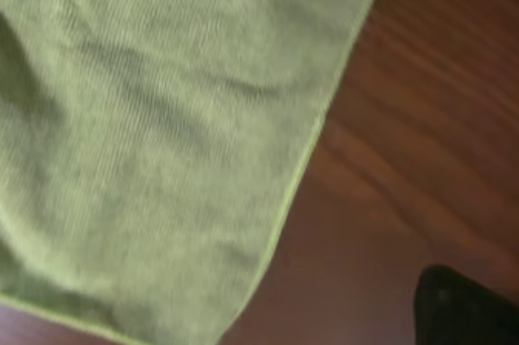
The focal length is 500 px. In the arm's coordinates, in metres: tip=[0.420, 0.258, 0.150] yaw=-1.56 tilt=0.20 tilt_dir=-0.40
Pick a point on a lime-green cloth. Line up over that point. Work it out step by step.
Lime-green cloth: at (30, 37)
Where the gripper would land: (163, 113)
Offset right in the image ≈ -0.063 m
Offset up in the image ≈ 0.039 m
Image right, in the arm's axes = (cos(yaw), sin(yaw)) = (cos(-1.56), sin(-1.56)) = (0.011, -1.000)
Image up, in the arm's axes = (-sin(yaw), cos(yaw)) = (1.000, 0.011)
Move = offset right × image right + offset up × image up = -0.063 × (0.011, -1.000) + 0.039 × (1.000, 0.011) = (0.038, 0.063) m
Target = tip + move = (0.420, 0.258) + (0.038, 0.063) = (0.458, 0.321) m
Distance to move = √(0.038² + 0.063²) = 0.074 m
Lined up before moving (within 0.02 m)? 0.074 ≥ 0.02, so no
